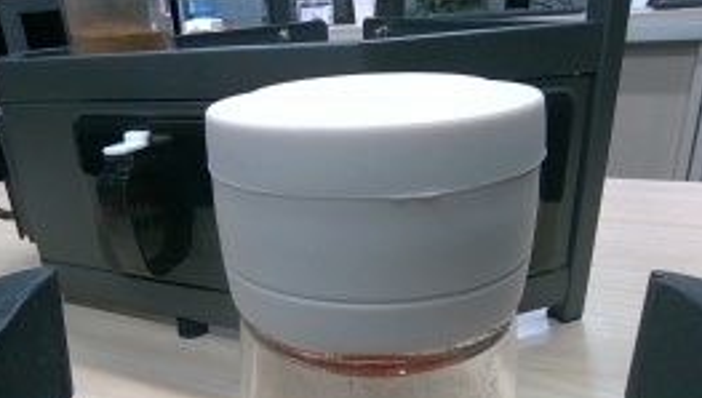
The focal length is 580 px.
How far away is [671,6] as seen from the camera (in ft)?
6.053

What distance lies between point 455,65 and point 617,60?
90 mm

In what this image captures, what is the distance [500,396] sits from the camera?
10.8 centimetres

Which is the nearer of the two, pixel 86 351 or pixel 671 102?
pixel 86 351

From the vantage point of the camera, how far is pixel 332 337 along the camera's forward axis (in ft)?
0.309

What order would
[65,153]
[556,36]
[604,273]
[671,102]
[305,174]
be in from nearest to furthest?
[305,174], [556,36], [65,153], [604,273], [671,102]

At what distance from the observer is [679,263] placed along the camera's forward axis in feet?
1.305

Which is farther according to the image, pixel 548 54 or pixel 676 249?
pixel 676 249

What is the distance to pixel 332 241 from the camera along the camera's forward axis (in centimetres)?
8.9

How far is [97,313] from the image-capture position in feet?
1.102

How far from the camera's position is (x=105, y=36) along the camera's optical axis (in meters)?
0.311

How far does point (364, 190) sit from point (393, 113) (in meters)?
0.012

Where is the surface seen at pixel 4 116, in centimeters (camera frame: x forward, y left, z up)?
(31.7, 19.9, 4.8)

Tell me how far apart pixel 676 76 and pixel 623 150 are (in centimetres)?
22.3

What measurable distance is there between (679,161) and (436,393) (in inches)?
70.29

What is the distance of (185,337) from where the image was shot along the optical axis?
1.014 ft

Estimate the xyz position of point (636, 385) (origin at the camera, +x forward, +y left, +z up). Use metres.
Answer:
(0.098, -0.047, -0.031)
